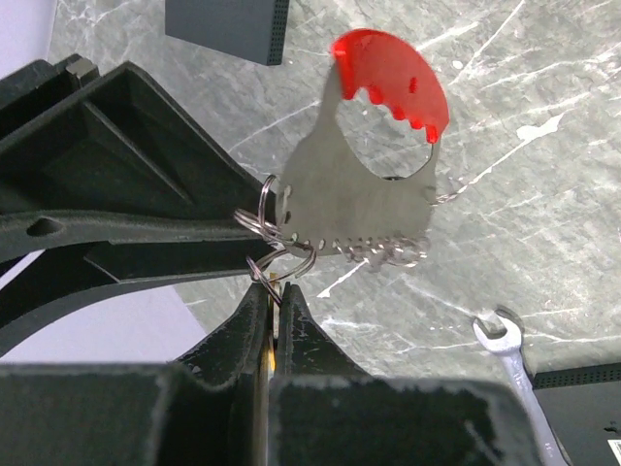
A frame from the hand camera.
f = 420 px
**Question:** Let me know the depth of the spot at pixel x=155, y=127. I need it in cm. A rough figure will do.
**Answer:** 15

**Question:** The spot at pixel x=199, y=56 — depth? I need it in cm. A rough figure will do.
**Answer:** 51

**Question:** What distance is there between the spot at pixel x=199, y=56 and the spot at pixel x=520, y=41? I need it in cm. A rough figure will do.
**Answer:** 36

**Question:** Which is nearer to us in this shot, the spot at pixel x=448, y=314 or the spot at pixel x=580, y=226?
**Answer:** spot at pixel x=580, y=226

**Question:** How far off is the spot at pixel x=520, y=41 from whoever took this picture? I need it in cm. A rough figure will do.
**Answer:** 32

